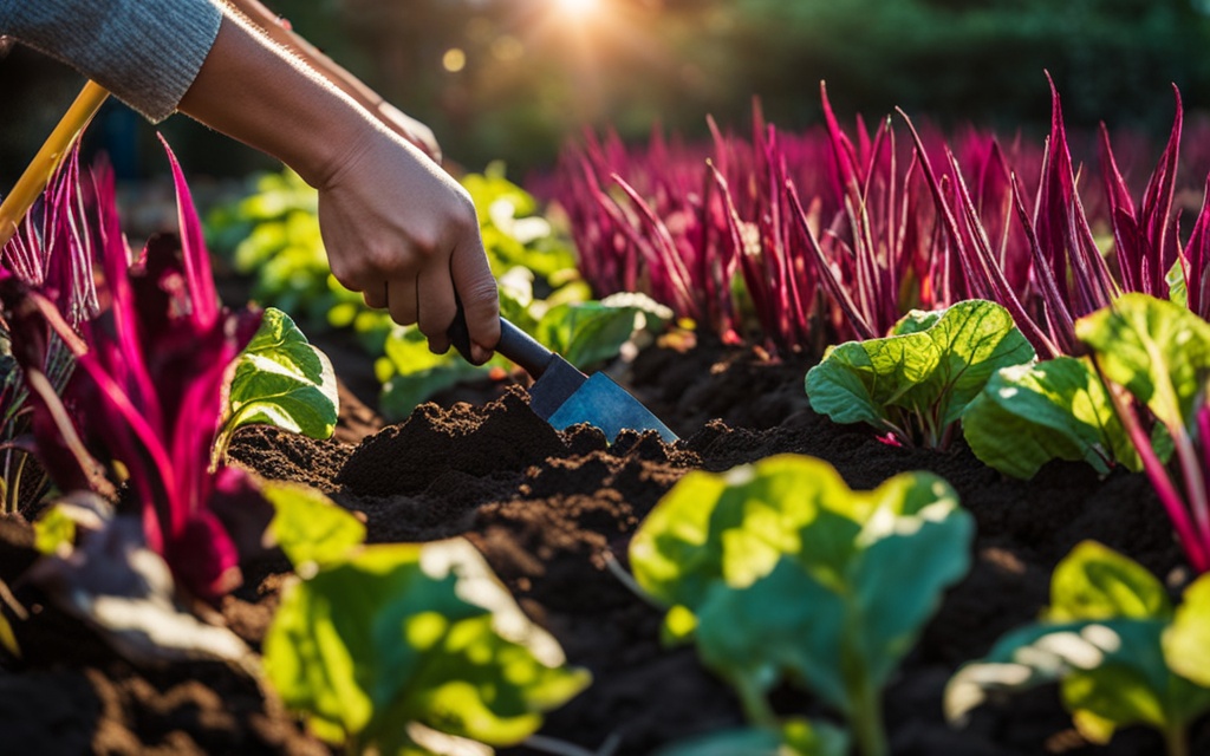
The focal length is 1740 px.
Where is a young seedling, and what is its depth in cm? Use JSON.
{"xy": [804, 584], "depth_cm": 77.7}
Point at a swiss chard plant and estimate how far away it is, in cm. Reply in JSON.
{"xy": [917, 372], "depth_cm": 106.5}
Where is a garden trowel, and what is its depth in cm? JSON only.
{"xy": [567, 386], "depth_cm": 122.3}
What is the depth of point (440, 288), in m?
1.145
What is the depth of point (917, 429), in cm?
114.0
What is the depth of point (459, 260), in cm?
114.2
